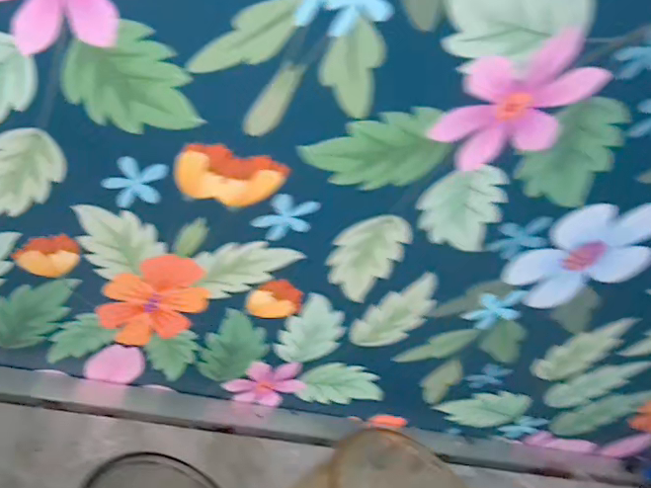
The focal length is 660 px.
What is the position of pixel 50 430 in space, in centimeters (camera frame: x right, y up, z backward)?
(-17.2, -11.3, -40.5)

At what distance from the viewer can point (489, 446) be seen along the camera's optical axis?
26.93 inches

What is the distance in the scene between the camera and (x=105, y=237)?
1.255 feet

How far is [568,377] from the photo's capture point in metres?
0.641

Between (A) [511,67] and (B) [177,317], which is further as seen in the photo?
(B) [177,317]

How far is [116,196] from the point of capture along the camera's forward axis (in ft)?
1.201

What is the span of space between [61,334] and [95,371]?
0.051 metres

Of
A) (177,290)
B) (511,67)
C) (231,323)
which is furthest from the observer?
(231,323)

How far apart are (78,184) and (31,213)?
3.3 centimetres

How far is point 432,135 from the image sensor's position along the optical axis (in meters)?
0.409

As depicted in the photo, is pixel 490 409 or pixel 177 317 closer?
pixel 177 317

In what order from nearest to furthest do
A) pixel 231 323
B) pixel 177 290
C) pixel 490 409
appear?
pixel 177 290
pixel 231 323
pixel 490 409

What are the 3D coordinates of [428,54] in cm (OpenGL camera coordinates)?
(4.0, 8.1, -37.0)

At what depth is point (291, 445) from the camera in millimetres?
524

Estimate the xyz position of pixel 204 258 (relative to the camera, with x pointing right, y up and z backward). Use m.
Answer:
(-0.072, -0.007, -0.421)

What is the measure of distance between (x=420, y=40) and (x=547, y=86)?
0.078 metres

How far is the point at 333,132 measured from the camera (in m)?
0.385

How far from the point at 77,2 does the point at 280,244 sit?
0.638 feet

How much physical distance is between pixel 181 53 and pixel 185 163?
0.063 m

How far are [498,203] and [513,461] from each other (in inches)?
11.93

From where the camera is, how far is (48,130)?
323 millimetres

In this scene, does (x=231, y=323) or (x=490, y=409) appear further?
(x=490, y=409)

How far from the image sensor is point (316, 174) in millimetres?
403
